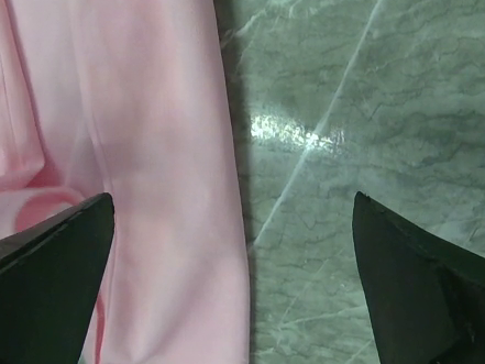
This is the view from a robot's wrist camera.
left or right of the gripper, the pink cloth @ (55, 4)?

Left for the pink cloth @ (55, 4).

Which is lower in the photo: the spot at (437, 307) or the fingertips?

The spot at (437, 307) is lower in the photo.

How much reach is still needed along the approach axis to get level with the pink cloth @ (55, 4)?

Estimated 124 mm.

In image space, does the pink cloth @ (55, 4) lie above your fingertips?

Yes.

